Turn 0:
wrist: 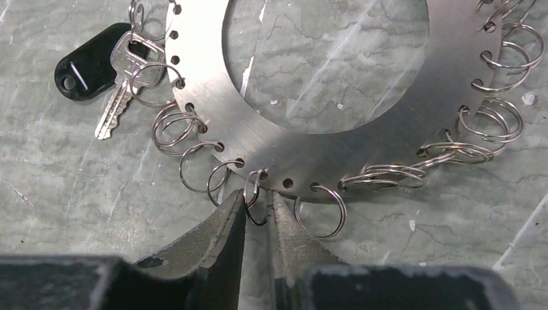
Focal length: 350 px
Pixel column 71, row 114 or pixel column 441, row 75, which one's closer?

pixel column 441, row 75

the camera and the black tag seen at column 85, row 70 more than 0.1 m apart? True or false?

true

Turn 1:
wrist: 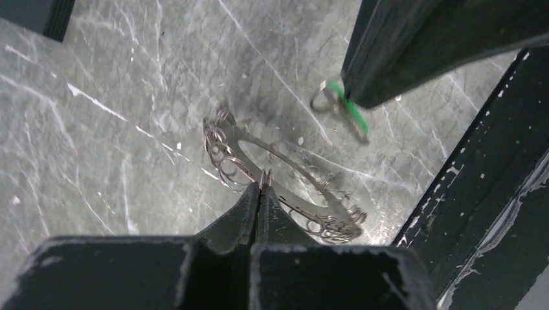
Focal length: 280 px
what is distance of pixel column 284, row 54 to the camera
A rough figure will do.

0.30 m

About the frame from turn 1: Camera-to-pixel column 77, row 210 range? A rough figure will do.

0.36 m

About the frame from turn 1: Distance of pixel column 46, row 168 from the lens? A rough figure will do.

0.37 m

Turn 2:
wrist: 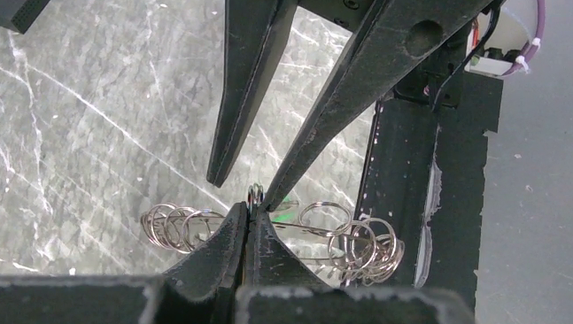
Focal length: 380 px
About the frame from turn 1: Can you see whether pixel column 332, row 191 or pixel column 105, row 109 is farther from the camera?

pixel column 105, row 109

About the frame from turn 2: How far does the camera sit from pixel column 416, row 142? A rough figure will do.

0.41 m

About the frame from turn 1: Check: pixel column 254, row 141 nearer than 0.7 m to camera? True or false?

true

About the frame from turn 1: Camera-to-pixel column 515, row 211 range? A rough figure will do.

0.26 m

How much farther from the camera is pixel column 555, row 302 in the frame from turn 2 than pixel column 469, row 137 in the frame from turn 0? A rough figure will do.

0.21 m

